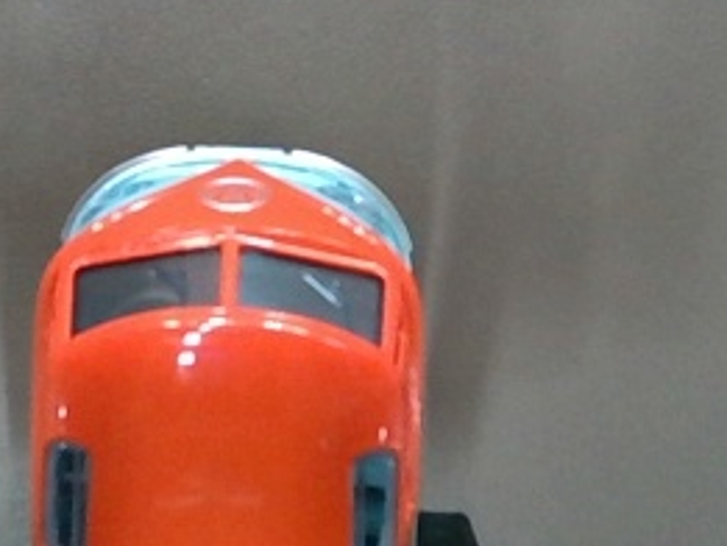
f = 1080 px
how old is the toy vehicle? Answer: Can't tell its age from a photo.
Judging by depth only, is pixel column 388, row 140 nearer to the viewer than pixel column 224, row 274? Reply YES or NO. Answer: NO
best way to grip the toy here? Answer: Gently by both sides of the body.
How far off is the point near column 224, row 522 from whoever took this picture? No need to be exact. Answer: about 118mm
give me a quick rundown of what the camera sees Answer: A glossy orange-red toy vehicle sits at the lower left, seen from above, with a split dark windshield and a clear bluish piece around its nose. The surface under it is plain grey-brown, and a small black part pokes out at the bottom edge. The right side of the view is mostly empty.
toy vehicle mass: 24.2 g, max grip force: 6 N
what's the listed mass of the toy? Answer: 24.2 g
